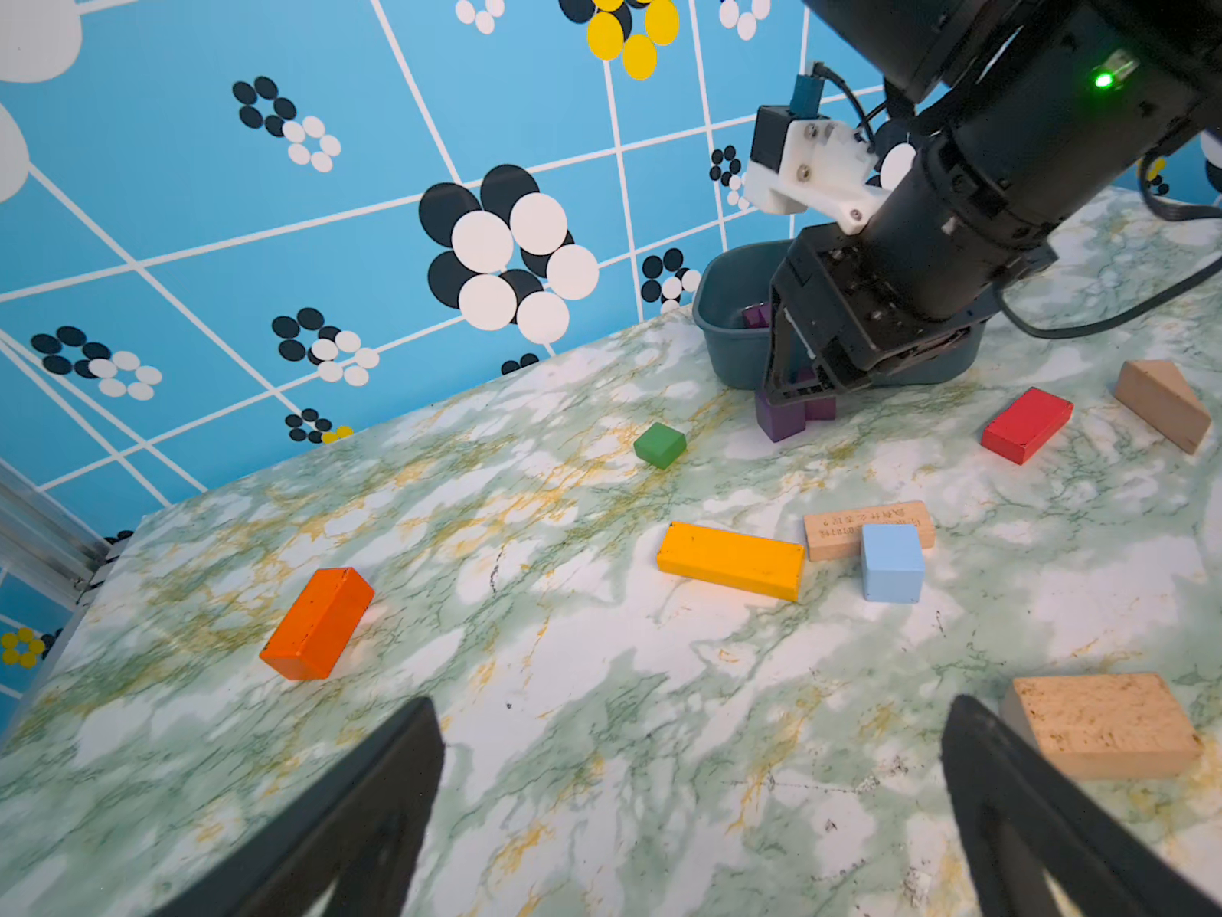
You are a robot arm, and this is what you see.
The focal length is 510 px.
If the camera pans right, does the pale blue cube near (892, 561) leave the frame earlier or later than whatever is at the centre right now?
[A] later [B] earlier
A

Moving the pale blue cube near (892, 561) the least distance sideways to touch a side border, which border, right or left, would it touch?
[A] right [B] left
A

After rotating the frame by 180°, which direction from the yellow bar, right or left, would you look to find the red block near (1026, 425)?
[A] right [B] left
B

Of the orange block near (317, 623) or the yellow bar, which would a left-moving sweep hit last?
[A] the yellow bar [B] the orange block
B

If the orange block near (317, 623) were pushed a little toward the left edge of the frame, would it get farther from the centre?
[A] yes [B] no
A

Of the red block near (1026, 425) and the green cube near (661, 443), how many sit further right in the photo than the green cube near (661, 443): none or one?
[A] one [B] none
A

